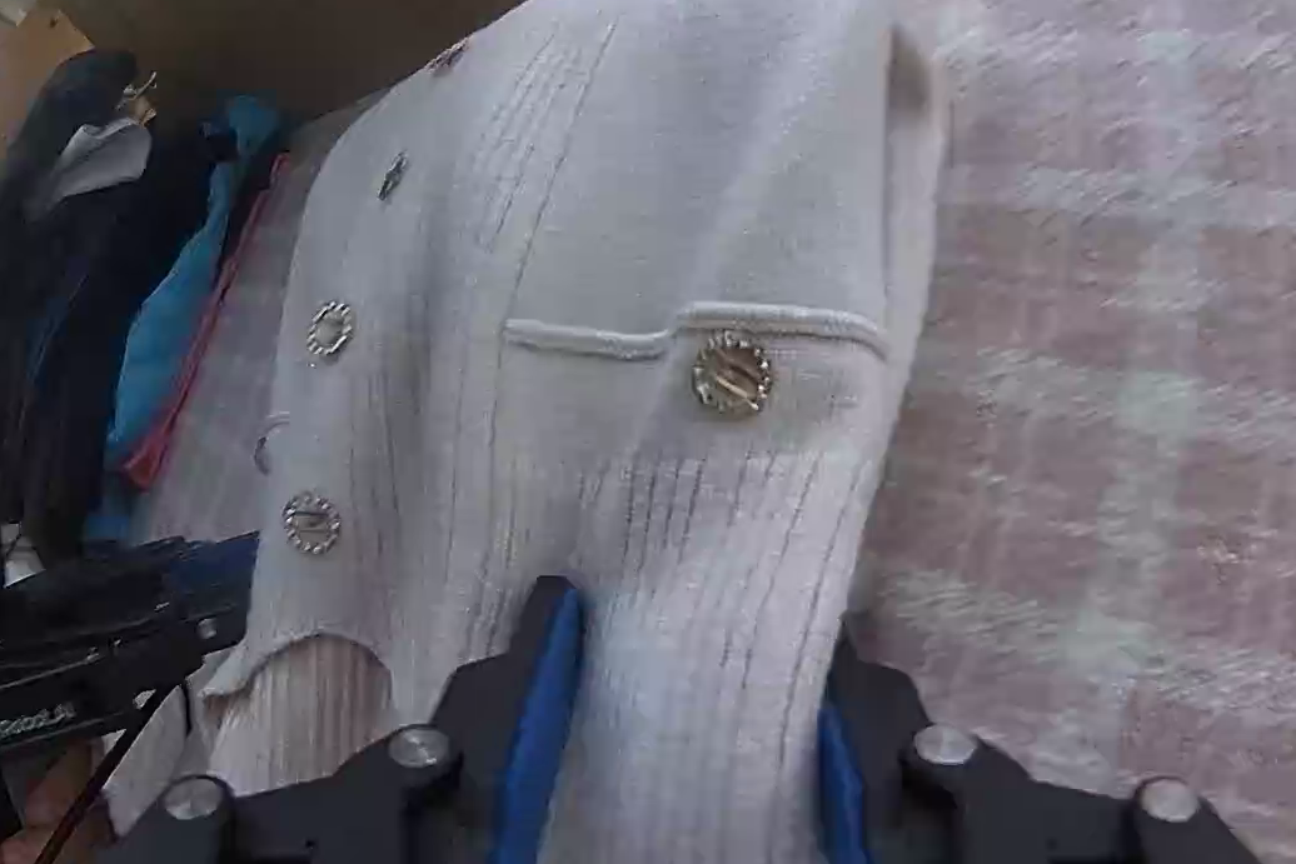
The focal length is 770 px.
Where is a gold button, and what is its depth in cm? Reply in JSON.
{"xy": [731, 373], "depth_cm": 10.7}
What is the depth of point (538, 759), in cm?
8.4
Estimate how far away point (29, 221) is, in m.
0.315
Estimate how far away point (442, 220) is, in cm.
13.8
